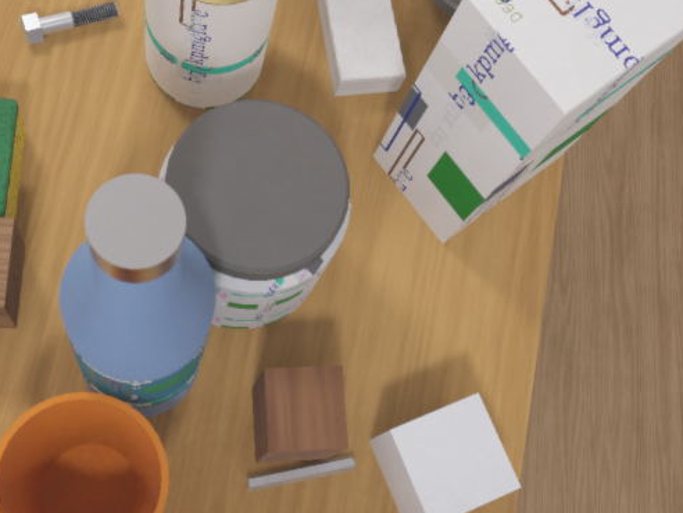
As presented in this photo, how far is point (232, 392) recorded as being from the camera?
0.521 m

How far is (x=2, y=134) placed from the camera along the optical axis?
0.497 m

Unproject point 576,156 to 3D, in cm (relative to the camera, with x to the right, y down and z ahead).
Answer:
(35.2, -15.0, 152.2)

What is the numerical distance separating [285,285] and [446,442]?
0.365ft

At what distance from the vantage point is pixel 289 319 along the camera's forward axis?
538 millimetres

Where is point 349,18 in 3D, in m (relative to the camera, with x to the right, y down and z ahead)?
(0.004, -0.135, 0.570)

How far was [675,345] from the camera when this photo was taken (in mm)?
1465

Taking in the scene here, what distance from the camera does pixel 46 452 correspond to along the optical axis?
1.550 ft

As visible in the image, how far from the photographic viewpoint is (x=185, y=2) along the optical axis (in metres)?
0.453

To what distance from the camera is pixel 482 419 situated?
0.492m

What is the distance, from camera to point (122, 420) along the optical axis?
444mm

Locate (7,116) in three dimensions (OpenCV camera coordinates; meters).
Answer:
(-0.168, -0.071, 0.500)

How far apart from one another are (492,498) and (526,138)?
172 mm

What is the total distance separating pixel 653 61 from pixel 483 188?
0.095 metres

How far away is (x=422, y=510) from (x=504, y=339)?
0.120 meters

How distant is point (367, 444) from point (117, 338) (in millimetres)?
203

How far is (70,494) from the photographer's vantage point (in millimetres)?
489
